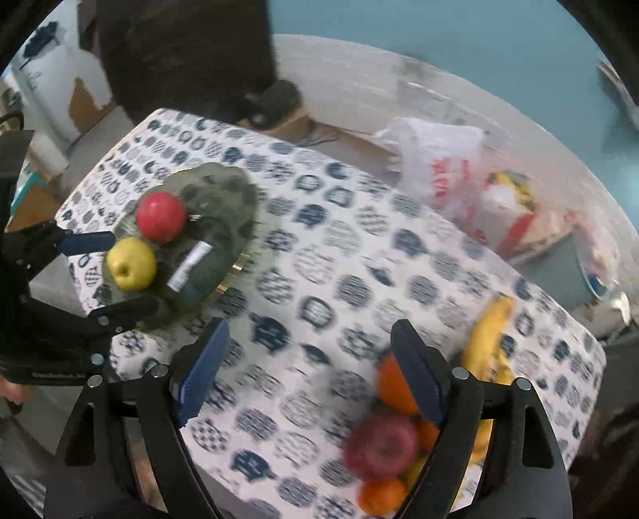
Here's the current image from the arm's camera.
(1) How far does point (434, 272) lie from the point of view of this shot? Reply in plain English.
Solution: That's 265 mm.
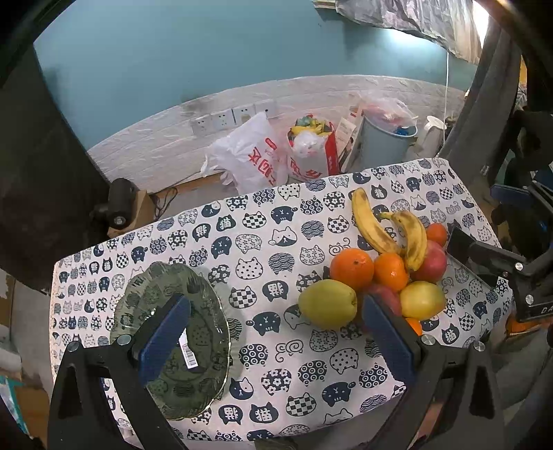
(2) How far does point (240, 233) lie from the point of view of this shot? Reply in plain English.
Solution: That's 352 mm.
